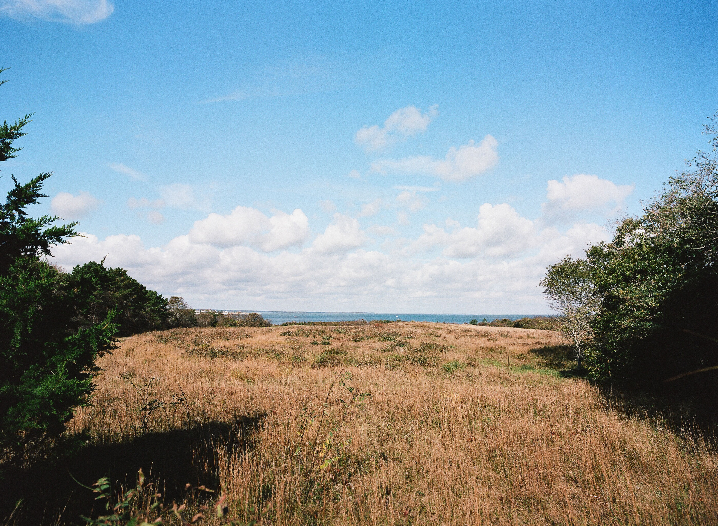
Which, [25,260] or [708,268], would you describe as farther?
[708,268]

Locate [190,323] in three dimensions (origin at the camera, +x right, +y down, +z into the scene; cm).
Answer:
(-2741, 986, 4850)

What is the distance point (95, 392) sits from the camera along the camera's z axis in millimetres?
9578

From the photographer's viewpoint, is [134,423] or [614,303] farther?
[614,303]

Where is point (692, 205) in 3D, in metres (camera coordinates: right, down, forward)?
(9.38, -1.61, 8.37)

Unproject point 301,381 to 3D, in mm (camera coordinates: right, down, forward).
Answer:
(-2104, 4352, 10938)

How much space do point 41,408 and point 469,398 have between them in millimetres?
9227

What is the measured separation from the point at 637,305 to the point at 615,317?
109cm

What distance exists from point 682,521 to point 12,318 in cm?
847

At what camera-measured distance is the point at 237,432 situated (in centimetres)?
642

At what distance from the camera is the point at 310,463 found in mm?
5152

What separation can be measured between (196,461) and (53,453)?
240cm

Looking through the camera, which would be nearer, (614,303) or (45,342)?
(45,342)

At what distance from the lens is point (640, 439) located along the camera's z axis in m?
6.25

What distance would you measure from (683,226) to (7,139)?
581 inches

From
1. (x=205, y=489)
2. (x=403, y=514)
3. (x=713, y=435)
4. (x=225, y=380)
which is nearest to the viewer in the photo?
(x=205, y=489)

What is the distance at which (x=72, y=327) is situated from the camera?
362cm

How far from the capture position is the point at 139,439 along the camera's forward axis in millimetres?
5848

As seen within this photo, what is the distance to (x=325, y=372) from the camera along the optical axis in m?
12.8

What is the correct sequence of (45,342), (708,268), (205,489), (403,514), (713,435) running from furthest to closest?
1. (708,268)
2. (713,435)
3. (403,514)
4. (45,342)
5. (205,489)

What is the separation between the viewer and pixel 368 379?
1173 cm

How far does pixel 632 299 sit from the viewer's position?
31.6ft

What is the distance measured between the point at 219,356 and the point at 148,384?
8838 millimetres
